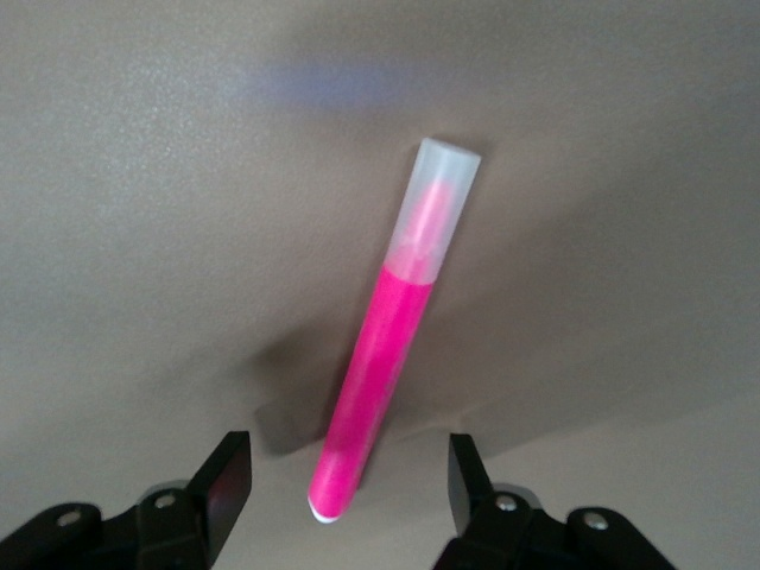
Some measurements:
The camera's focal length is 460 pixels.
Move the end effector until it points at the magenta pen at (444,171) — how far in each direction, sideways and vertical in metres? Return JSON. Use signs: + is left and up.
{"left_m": -0.027, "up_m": 0.095}
